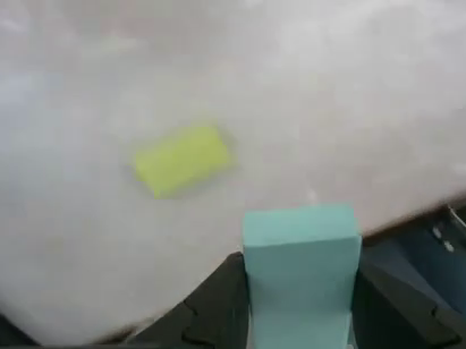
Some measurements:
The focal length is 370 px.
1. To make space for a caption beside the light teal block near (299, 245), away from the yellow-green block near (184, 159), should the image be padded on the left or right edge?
right
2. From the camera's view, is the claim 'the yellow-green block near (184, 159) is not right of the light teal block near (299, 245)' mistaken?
no
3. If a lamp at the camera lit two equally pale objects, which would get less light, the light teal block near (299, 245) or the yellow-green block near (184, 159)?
the yellow-green block
